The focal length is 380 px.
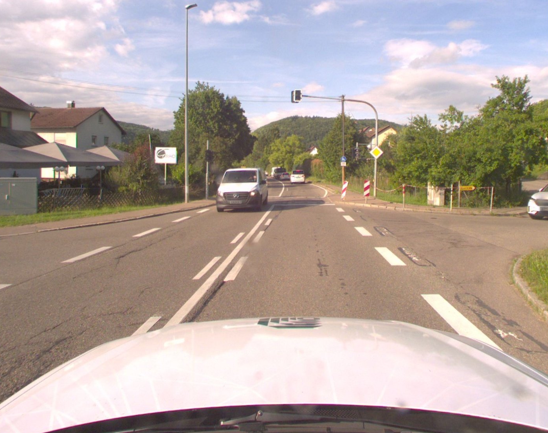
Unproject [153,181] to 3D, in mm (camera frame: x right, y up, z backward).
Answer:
(-6776, 2012, -21625)

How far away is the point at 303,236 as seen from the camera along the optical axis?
9.34 m

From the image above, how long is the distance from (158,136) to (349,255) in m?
39.4

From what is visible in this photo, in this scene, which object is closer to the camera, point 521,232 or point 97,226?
point 521,232

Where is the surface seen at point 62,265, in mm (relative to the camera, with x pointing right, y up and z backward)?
(-3925, -868, -7320)

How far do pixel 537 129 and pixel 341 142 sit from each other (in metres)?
27.3

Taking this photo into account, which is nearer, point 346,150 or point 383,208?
point 383,208

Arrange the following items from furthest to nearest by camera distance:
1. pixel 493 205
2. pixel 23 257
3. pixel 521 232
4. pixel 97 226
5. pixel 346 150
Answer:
pixel 346 150, pixel 493 205, pixel 97 226, pixel 521 232, pixel 23 257

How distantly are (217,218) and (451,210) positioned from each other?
10.1 meters

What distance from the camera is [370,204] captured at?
1739 centimetres

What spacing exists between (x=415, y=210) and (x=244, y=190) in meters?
7.37

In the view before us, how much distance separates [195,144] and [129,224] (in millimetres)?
35134

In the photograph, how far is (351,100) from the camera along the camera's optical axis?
2171 cm

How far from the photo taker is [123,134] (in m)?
49.5

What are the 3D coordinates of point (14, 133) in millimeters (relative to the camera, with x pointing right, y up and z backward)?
(-21368, 6817, -31336)

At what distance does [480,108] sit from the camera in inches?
749

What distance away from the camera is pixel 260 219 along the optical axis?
13.2m

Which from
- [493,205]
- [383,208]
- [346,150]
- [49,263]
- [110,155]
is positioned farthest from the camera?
[346,150]

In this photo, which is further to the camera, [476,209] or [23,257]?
[476,209]

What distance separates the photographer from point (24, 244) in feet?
32.4

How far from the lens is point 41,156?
20.7 m

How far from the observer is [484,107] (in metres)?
18.9

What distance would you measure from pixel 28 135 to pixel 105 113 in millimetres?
14544
